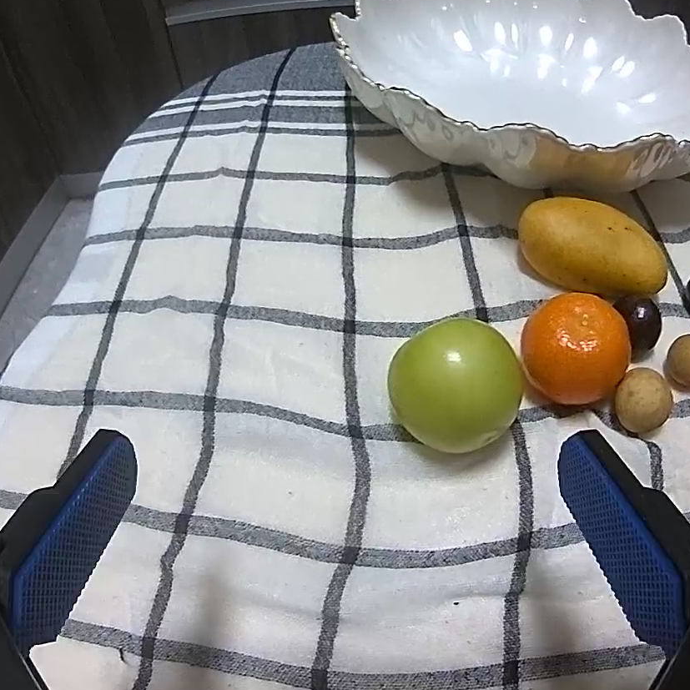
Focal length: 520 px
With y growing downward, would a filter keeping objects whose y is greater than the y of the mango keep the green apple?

Yes

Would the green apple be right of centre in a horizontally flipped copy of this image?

No

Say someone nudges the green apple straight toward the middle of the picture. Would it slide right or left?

Left

